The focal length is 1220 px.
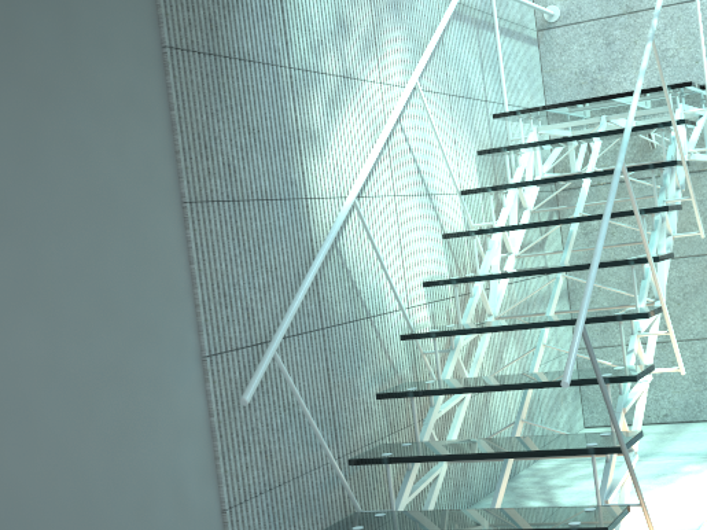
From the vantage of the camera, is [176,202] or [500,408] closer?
[176,202]

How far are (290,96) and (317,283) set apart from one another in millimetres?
577

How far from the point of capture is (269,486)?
340cm

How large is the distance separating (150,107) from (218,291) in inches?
20.5

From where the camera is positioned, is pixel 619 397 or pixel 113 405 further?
pixel 619 397

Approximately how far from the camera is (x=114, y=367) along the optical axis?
2867mm

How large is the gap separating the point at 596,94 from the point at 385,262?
7.33 feet

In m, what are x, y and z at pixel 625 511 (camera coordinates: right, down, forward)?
(0.72, 0.65, 3.18)

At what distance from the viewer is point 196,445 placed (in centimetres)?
313

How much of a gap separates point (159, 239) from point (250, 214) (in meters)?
0.43

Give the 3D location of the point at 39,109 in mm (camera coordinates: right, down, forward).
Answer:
(-693, -344, 2733)

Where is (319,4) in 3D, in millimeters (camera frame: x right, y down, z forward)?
(-110, -844, 3972)

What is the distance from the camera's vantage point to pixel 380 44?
437cm

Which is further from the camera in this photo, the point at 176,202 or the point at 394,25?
the point at 394,25

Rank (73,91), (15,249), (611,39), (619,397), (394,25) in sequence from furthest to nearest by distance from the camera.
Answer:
(611,39)
(394,25)
(619,397)
(73,91)
(15,249)

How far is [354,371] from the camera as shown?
3919 millimetres

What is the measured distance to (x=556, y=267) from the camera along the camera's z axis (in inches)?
158

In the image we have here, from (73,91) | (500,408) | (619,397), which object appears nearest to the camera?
(73,91)

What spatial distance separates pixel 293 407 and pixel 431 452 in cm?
42

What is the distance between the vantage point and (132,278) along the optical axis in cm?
296

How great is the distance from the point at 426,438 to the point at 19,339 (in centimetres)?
159

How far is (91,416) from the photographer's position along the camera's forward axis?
9.10 ft

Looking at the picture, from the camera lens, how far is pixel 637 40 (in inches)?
231
